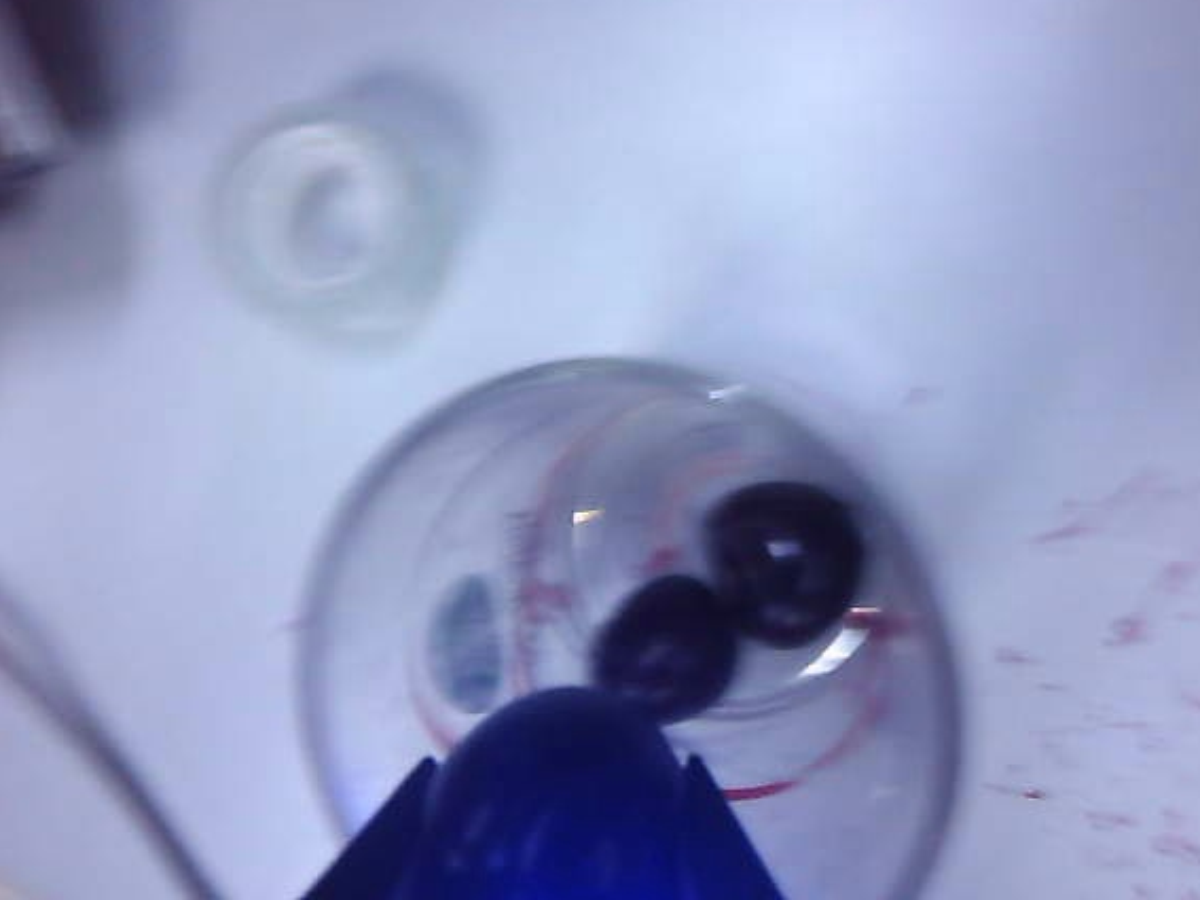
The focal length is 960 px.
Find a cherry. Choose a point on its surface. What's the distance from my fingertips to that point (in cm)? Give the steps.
Where the fingertips would meet: pixel (561, 763), depth ≈ 9.6 cm
Cherry: pixel (782, 541), depth ≈ 18.0 cm
Ahead = object depth - fingertip depth = 18.0 - 9.6 = 8.4 cm
Right of the fingertips ≈ 3.3 cm
Down from the fingertips ≈ -0.9 cm
Total distance = √(ahead² + right² + down²) = √(8.4² + 3.3² + (-0.9)²) = 9.1 cm
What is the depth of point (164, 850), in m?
0.237
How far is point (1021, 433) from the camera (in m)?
0.186
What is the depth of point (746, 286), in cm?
19.6
